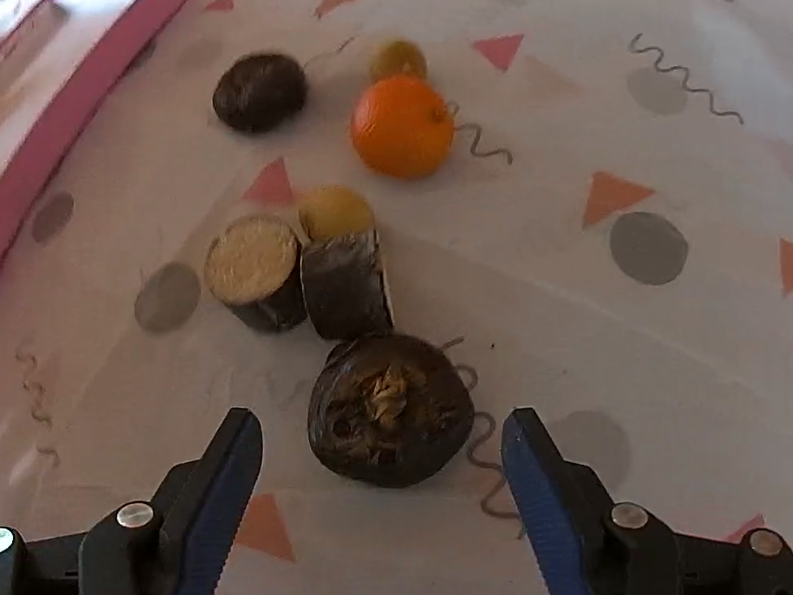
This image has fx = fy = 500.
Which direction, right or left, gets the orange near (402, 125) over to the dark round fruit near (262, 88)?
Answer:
Left.
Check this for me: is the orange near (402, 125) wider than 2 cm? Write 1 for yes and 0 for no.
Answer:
1
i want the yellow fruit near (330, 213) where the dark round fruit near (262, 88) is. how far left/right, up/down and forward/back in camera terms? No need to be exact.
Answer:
3 cm left / 6 cm up / 3 cm forward.
